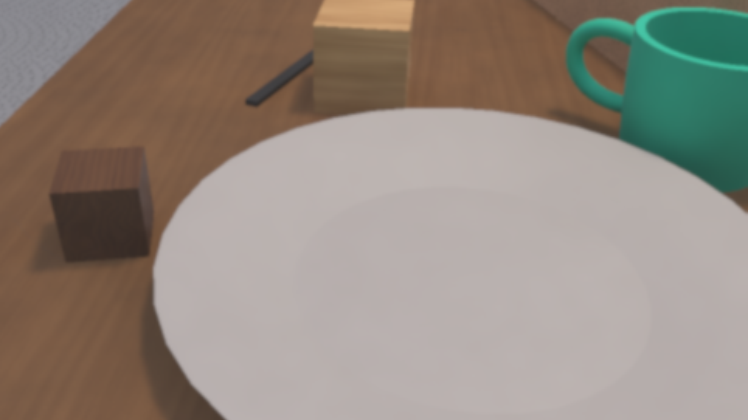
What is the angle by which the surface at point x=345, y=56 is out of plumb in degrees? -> 0
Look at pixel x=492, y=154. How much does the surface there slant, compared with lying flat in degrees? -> 19
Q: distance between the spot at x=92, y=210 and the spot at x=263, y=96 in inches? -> 6.7
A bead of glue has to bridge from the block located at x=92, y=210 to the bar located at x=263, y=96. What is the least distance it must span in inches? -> 4.7
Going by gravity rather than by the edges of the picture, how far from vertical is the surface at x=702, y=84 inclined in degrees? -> 2
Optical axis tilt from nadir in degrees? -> 56
